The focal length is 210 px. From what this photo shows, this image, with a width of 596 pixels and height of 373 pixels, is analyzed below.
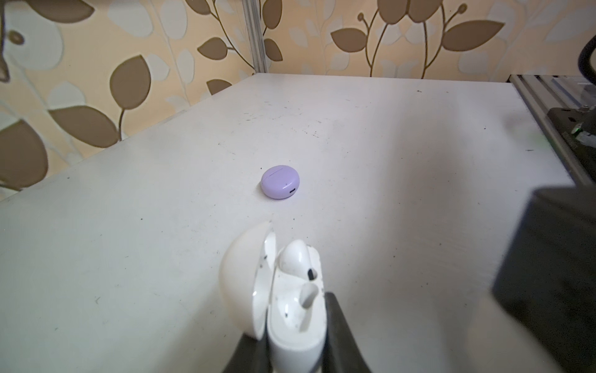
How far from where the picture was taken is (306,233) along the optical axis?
0.218 meters

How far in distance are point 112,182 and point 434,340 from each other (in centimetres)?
43.6

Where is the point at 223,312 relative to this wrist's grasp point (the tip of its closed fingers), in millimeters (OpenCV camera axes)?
(-61, 46, 74)

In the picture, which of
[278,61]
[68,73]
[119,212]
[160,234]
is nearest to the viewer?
[160,234]

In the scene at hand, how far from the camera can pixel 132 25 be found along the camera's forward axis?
0.436m

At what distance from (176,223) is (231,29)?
643mm

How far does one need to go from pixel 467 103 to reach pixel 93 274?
0.610 metres

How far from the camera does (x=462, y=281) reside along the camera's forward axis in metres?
0.169

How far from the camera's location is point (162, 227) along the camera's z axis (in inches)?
9.61

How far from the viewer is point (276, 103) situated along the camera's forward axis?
50.1 cm

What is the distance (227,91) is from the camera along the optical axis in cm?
61.4

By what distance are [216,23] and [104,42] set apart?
0.989 feet

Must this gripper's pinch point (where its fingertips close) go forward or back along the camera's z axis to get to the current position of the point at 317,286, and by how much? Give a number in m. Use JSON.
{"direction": "back", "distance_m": 0.018}

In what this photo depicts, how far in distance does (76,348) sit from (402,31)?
0.769 metres

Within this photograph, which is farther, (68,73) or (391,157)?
(68,73)

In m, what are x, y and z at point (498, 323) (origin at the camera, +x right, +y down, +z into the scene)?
(0.141, 0.091, 0.146)

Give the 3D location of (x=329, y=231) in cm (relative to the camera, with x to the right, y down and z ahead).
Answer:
(3.3, 4.5, 21.7)

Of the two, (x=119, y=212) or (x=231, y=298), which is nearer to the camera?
(x=231, y=298)

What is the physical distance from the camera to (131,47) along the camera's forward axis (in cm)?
44.2

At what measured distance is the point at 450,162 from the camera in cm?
27.8

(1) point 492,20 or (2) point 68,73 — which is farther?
(1) point 492,20

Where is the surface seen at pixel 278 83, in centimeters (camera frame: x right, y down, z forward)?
(-5.8, -28.3, 61.7)

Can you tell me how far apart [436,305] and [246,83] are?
690mm

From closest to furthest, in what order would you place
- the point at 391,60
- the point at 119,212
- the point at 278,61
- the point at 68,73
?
the point at 119,212
the point at 68,73
the point at 391,60
the point at 278,61

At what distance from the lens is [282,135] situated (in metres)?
0.380

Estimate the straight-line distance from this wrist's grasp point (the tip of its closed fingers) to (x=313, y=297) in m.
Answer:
0.024

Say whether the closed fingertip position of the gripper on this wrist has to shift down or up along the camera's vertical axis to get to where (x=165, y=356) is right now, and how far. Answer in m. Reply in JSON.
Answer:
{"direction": "down", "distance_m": 0.066}
